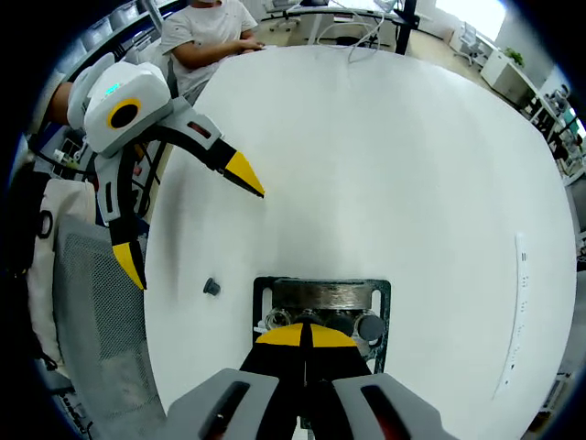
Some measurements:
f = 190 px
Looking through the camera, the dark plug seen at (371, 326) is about 12 centimetres away.
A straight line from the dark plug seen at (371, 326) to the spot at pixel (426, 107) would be 35 centimetres long.
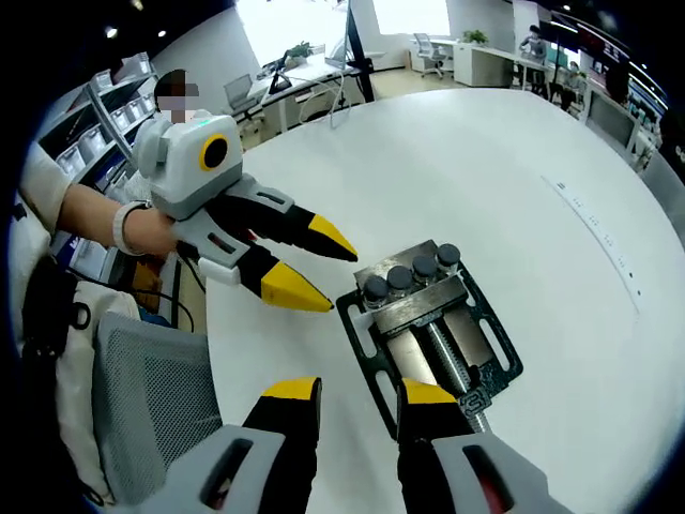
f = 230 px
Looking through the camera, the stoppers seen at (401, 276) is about 17 centimetres away.
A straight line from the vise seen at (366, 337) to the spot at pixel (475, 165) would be 31 centimetres long.
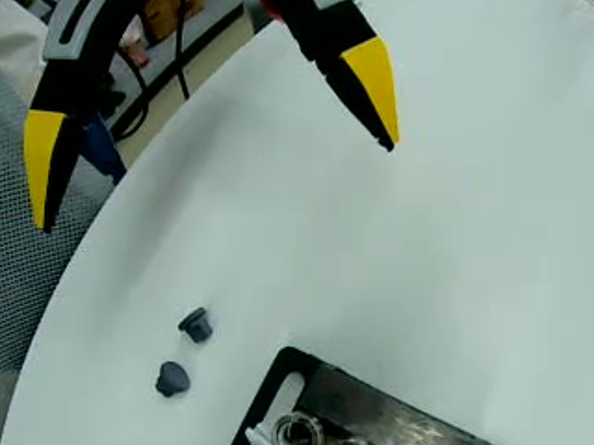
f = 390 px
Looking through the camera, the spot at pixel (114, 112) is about 137 centimetres away.
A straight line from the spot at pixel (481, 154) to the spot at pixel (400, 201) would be 7 centimetres long.
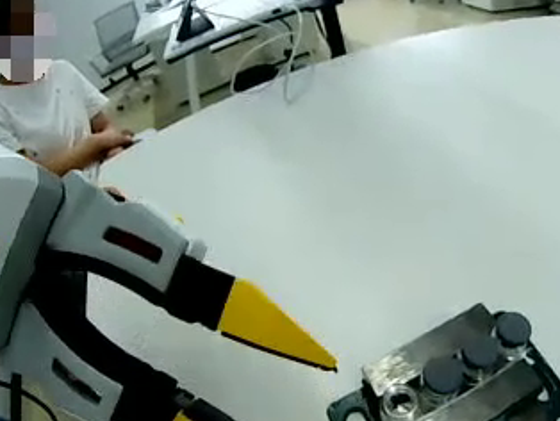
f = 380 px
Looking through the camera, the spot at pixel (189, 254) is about 14 centimetres away.
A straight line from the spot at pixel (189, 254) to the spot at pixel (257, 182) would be 27 centimetres long.
